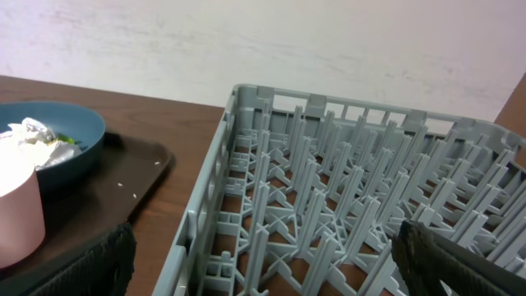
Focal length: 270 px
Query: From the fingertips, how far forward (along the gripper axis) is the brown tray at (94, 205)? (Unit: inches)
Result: 7.2 inches
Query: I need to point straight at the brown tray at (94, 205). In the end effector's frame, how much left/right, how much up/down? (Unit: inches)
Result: left by 7.8 inches / down by 4.8 inches
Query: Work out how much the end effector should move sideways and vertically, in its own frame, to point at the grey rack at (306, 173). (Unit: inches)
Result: right by 2.0 inches / down by 3.1 inches
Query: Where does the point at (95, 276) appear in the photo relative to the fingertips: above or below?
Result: below
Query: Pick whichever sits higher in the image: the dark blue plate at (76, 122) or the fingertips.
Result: the dark blue plate at (76, 122)
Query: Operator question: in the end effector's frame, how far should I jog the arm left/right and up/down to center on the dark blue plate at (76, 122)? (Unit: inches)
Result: left by 11.3 inches / down by 2.5 inches
